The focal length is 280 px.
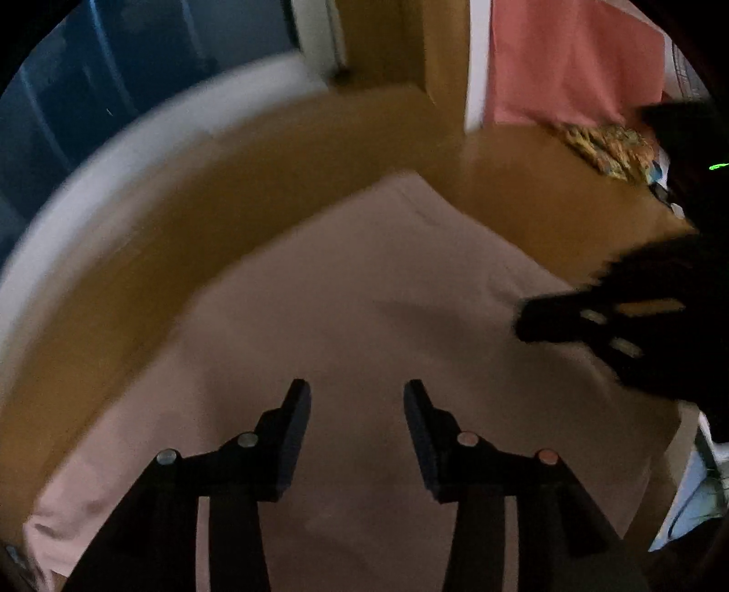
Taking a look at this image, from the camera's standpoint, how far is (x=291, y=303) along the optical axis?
0.561 feet

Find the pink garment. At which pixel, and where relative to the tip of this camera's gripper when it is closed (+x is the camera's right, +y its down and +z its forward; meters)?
(346,319), offset (-0.008, -0.029, 0.032)

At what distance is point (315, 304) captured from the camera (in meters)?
0.169

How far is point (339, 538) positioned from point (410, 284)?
150 mm

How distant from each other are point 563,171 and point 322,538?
1.264 ft

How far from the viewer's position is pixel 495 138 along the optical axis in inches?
10.20

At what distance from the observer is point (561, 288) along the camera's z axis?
157mm

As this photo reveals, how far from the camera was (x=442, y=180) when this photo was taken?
21.9cm

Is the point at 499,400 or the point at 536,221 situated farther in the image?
the point at 536,221

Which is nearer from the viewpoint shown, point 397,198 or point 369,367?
point 369,367

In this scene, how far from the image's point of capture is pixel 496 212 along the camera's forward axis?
0.197 meters

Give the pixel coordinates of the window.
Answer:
(114, 68)

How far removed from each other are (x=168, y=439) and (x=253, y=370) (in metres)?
0.079

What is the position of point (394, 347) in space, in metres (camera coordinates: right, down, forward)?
(0.018, 0.021, 0.152)

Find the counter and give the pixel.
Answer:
(151, 219)

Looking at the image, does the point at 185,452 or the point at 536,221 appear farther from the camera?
the point at 536,221

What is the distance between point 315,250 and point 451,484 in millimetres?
164

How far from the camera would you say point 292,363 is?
0.153 m

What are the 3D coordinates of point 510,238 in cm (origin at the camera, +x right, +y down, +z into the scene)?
(11.1, -5.3, 18.3)

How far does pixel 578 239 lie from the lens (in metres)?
0.178
